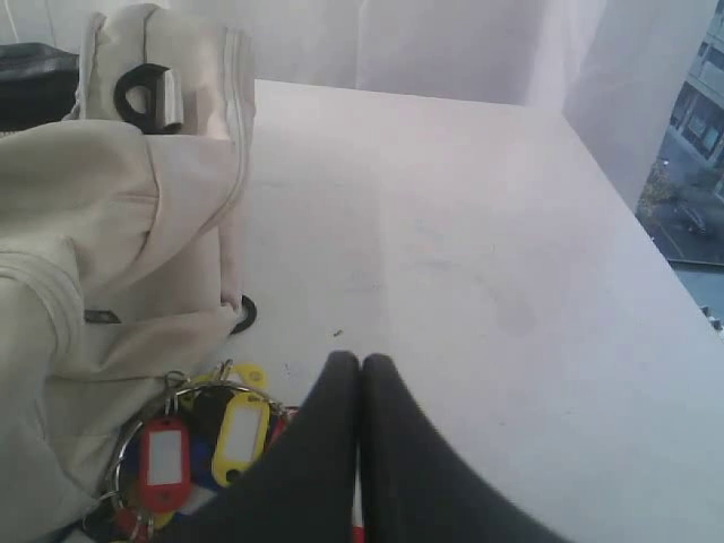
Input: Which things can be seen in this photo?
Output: Cream fabric item, ring of coloured key tags, white surface, dark gripper
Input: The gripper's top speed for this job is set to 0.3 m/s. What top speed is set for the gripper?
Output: The gripper's top speed is set to 0.3 m/s.
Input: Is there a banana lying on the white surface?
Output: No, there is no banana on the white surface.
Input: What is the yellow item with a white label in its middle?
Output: A key tag
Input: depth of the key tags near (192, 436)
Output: 25.5 centimetres
